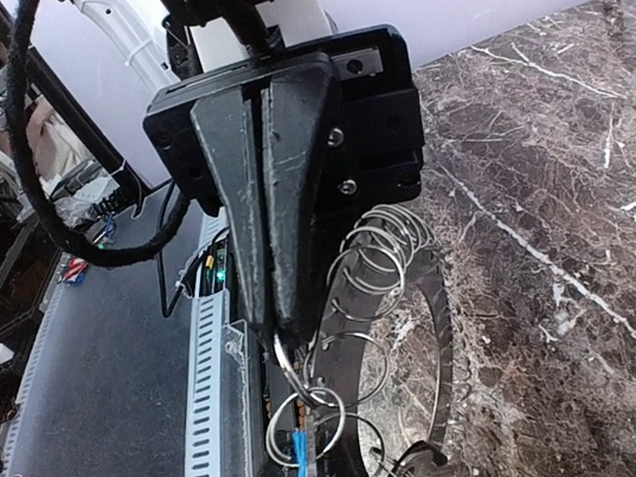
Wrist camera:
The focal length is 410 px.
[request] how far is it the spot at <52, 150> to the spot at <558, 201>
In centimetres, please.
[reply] 136.1
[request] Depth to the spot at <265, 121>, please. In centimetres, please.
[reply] 11.3
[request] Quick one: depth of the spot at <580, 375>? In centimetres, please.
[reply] 21.8
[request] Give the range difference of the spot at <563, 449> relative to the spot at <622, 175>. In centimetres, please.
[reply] -10.4
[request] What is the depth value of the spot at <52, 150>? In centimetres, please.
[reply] 110.9
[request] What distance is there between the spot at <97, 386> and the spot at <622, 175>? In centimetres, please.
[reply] 60.3
